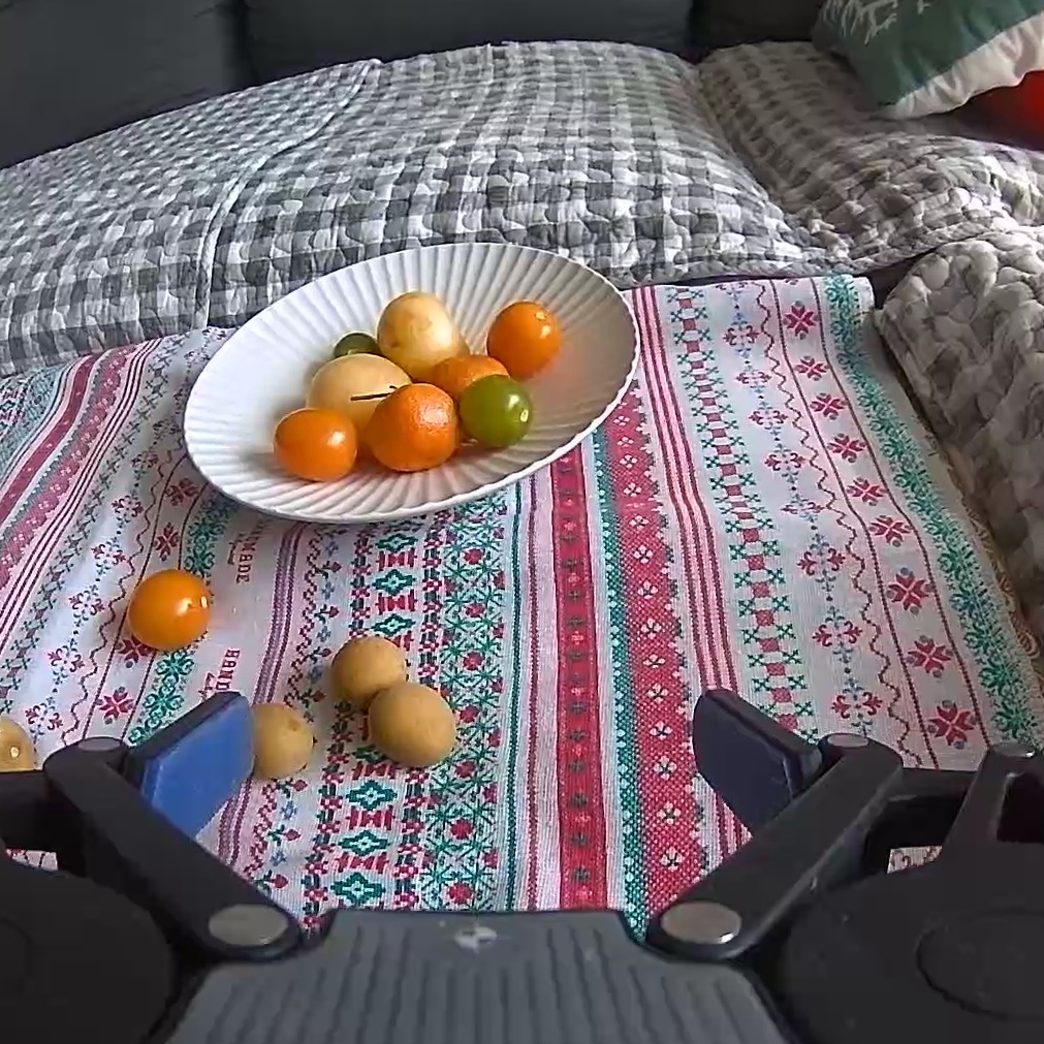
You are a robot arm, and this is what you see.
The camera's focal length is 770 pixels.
If a line-scan sensor read this frame column by column starting from the left edge, which would it capture first, the orange tomato near (171, 601) or the orange fruit near (413, 433)?
the orange tomato
Wiping the photo from its right edge toward its left edge, which gets reached sooner, the orange fruit near (413, 433) or the orange tomato near (171, 601)?
the orange fruit
Suppose the image is a map with north at the bottom. Is the orange tomato near (171, 601) north of the orange fruit near (413, 433)?
yes
